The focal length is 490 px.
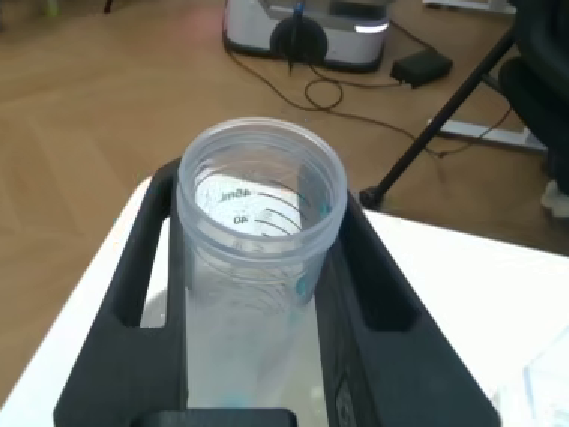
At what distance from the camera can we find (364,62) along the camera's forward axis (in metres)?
1.74

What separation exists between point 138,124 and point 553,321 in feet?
4.42

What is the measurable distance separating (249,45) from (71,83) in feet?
2.15

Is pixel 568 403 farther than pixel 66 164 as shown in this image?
No

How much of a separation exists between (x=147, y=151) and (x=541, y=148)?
3.840 ft

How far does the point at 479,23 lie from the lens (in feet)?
7.25

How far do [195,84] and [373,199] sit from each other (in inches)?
28.92

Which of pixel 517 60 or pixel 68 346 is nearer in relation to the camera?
pixel 68 346

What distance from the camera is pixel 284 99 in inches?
63.29

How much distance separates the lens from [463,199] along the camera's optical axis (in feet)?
4.56

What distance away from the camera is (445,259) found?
0.902 ft

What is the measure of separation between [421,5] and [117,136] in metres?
1.58

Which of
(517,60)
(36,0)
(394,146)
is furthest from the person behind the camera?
(36,0)

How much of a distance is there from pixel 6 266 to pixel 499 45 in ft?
3.80

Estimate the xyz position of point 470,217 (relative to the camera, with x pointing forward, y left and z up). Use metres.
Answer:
(1.347, -0.469, -0.008)

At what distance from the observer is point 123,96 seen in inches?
59.86

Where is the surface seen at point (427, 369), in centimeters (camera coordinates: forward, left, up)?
(8.0, -2.1, -2.4)

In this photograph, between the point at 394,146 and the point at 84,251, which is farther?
the point at 394,146

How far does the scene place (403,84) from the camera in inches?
69.27

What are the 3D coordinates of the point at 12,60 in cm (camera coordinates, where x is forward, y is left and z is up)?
(159.6, 97.9, 55.3)

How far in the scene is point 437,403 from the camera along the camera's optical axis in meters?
0.08

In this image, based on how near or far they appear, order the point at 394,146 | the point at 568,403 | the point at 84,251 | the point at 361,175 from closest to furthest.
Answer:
the point at 568,403
the point at 84,251
the point at 361,175
the point at 394,146

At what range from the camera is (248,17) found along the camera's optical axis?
1.70 metres
